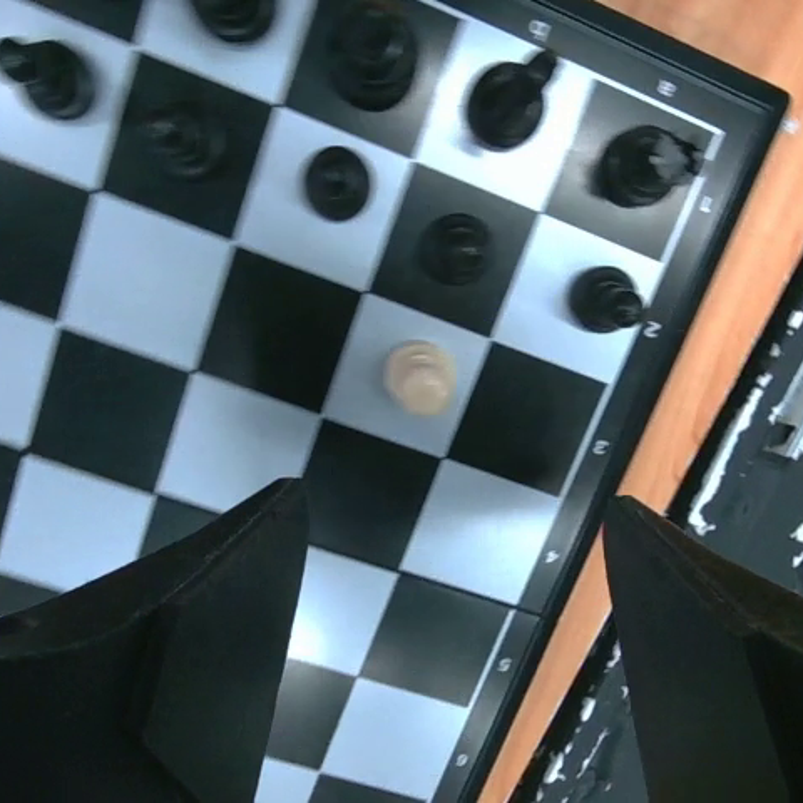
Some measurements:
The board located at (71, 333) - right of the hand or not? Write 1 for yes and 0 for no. 0
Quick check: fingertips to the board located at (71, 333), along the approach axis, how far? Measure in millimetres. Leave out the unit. 36
